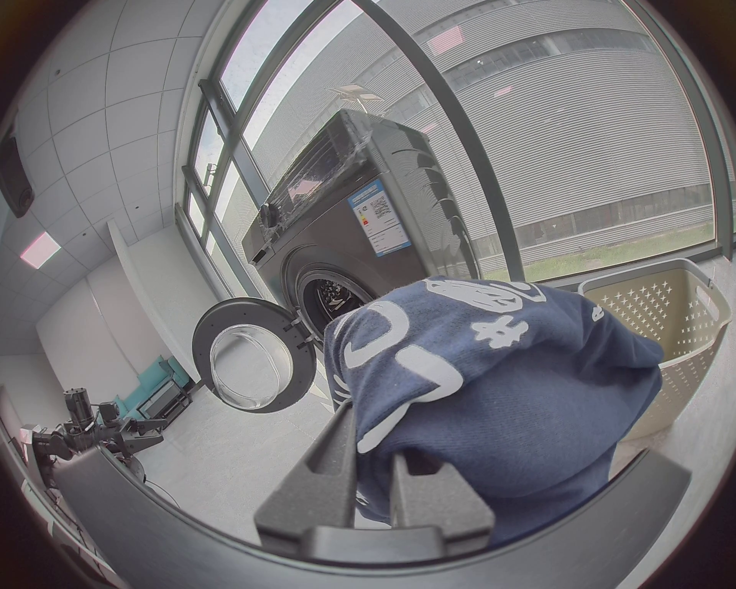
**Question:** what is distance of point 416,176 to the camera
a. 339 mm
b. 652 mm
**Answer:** a.

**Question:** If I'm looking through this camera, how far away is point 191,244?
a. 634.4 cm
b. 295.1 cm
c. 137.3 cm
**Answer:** b.

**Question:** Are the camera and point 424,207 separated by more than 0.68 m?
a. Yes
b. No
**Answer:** b.

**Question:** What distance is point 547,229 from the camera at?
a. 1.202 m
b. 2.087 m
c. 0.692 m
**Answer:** c.

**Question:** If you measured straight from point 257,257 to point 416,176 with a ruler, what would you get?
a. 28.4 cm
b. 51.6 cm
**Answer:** b.

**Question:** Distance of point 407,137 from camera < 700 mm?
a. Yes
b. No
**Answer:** a.

